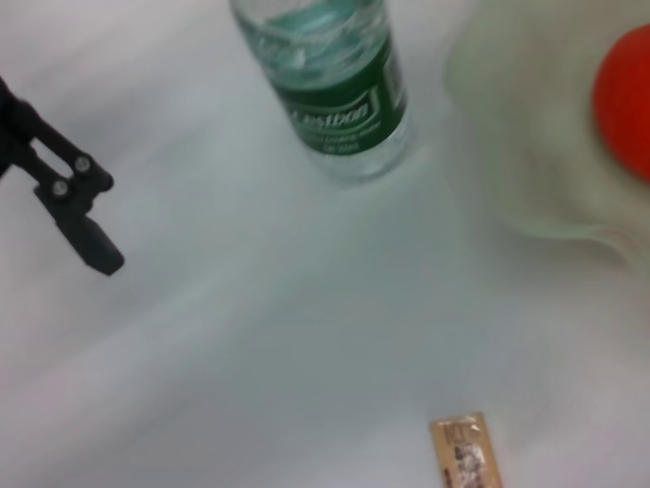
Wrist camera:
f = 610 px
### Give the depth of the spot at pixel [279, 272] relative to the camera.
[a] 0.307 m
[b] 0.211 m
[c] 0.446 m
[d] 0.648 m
a

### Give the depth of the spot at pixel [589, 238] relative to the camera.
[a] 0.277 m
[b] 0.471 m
a

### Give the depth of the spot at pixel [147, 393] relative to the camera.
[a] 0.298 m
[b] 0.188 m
a

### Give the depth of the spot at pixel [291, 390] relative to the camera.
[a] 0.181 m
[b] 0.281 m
b

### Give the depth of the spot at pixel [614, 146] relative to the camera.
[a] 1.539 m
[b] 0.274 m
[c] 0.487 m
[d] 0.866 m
b

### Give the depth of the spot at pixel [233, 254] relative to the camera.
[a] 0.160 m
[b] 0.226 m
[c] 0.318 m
c

